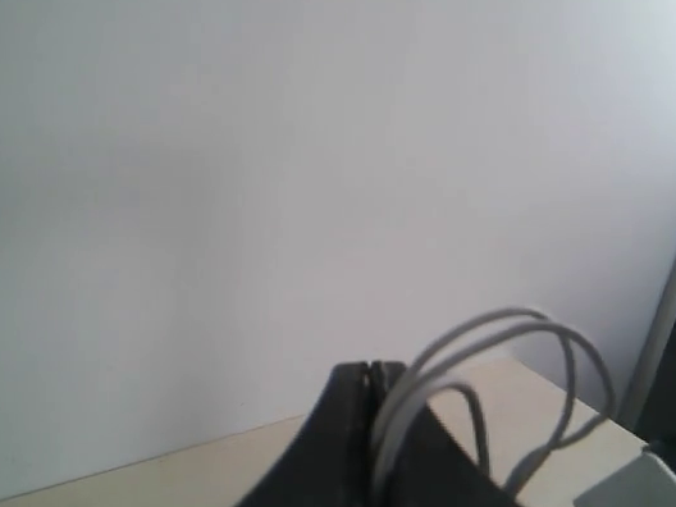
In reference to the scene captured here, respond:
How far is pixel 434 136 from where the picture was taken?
2.556 feet

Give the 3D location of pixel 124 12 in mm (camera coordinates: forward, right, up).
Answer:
(521, -173, 197)

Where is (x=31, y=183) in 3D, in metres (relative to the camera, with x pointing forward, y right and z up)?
(0.533, -0.252, 0.058)

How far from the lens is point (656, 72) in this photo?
3.364ft

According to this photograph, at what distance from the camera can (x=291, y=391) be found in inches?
31.79

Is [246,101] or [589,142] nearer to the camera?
[246,101]

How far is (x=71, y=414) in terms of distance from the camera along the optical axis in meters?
0.64

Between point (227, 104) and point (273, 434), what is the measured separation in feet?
1.37

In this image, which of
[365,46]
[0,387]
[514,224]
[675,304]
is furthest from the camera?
[675,304]

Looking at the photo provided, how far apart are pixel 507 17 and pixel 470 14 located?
0.218 ft

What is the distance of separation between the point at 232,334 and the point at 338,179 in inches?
8.35

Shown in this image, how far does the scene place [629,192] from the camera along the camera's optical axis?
1.13 m

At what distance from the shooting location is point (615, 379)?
4.677ft

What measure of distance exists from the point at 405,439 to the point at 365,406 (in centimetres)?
1.2

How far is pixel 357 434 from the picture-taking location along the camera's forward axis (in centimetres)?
9.1

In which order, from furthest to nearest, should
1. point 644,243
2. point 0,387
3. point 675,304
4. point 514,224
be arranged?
point 675,304, point 644,243, point 514,224, point 0,387

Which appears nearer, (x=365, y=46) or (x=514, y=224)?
(x=365, y=46)

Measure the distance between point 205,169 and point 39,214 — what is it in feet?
0.49

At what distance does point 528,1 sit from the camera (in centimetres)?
78.4

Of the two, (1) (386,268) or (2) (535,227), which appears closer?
(1) (386,268)

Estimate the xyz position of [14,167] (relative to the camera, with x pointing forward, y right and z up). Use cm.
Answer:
(52.1, -25.9, 7.0)

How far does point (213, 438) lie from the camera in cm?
76.1

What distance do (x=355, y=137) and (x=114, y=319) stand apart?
1.038 feet
